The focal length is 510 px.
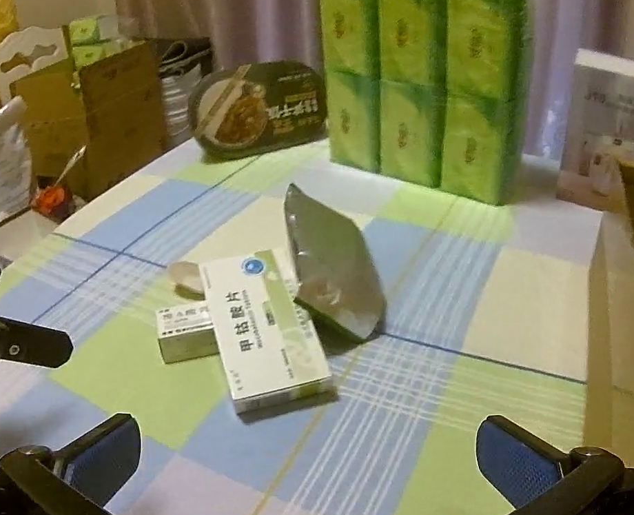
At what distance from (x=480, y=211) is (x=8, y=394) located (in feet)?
1.710

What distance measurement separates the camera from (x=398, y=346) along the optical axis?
403 mm

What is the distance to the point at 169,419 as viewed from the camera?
0.342 m

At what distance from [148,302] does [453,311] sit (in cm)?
27.5

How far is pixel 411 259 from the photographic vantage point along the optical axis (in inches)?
19.88

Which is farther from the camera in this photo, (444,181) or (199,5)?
(199,5)

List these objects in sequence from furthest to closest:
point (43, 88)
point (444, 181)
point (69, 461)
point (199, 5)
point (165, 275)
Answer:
point (199, 5), point (43, 88), point (444, 181), point (165, 275), point (69, 461)

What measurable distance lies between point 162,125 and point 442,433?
145.4 cm

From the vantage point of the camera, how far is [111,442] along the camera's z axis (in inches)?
3.98

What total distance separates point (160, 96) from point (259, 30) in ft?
1.374

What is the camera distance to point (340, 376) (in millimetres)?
378

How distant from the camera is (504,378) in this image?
1.203 ft

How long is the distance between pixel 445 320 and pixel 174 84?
139.4 centimetres

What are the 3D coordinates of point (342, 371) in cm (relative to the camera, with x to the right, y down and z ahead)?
(1.9, 8.5, 38.2)

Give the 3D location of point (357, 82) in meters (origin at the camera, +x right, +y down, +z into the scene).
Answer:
(0.050, -0.218, 0.618)

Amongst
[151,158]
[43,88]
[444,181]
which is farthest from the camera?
[151,158]

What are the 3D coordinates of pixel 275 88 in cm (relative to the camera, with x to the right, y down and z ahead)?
(-5.8, -24.2, 71.4)

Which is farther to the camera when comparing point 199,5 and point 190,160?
point 199,5

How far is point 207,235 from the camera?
0.555 metres

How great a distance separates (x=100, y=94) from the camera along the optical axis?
1.211 m

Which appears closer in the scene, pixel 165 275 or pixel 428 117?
pixel 165 275

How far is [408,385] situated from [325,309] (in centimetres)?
8.4

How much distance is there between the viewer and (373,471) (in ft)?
0.996
